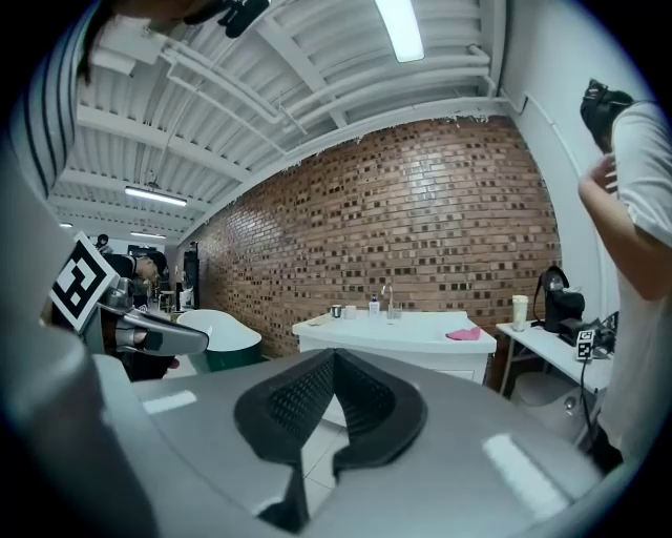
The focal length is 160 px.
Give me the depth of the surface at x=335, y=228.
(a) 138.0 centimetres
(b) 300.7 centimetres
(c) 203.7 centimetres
a
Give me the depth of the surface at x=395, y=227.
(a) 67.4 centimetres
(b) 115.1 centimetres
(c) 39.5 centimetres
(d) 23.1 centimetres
b
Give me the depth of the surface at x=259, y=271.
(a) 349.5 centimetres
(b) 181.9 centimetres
b
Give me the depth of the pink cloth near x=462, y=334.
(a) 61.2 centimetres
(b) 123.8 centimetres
a
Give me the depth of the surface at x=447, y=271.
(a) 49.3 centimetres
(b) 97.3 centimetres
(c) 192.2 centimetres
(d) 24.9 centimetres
b
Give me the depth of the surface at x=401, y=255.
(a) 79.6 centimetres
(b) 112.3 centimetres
b
